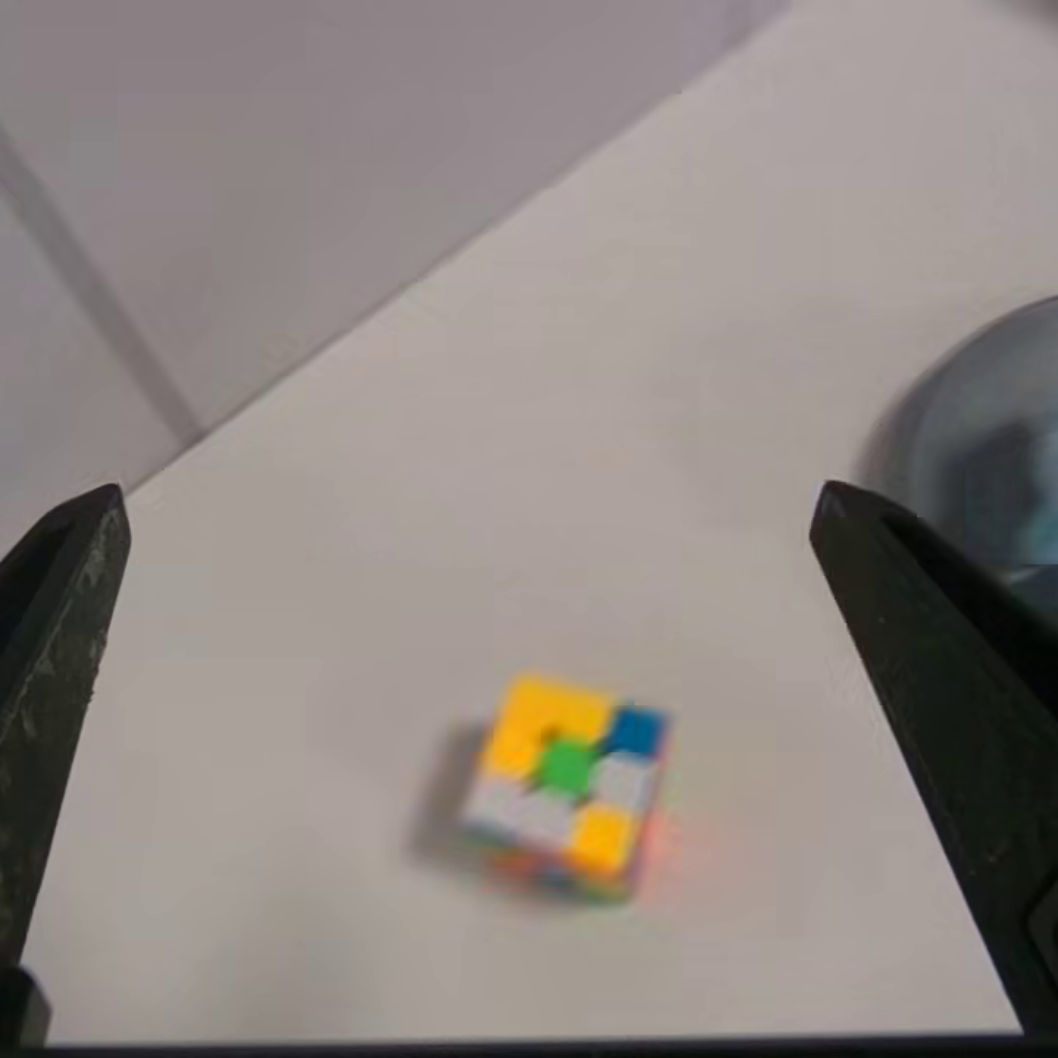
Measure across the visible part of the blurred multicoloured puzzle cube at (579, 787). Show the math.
True span ≈ 5.9 cm
Opposite edges: (479, 754), (652, 811)
Span in pixels = √((652 - 479)² + (811 - 754)²) = 182 px
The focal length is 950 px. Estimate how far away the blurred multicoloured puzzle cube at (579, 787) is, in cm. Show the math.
Depth = focal length · true span / span in pixels = 950 · 5.9 / 182 = 30.8 cm
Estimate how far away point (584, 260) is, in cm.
50.8
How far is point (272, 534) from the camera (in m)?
0.471
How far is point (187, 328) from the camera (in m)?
0.469
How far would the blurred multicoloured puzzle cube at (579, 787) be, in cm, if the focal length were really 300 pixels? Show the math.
Depth = focal length · true span / span in pixels = 300 · 5.9 / 182 = 9.7 cm
